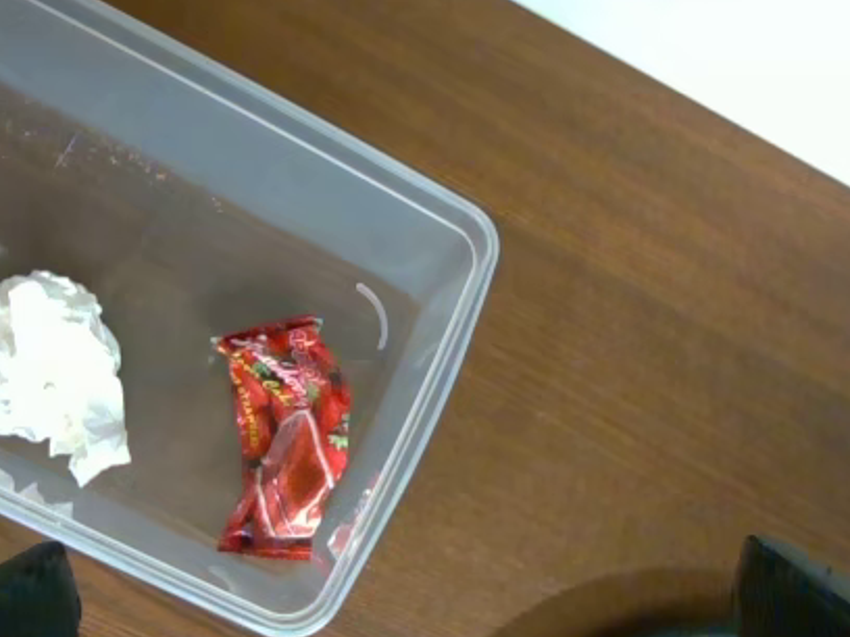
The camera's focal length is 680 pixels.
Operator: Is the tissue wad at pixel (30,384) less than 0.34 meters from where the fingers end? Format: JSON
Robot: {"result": true}
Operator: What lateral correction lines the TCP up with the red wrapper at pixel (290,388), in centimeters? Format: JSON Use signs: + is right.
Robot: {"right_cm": -5.7}
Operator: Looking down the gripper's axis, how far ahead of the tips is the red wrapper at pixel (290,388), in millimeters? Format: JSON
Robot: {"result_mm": 207}
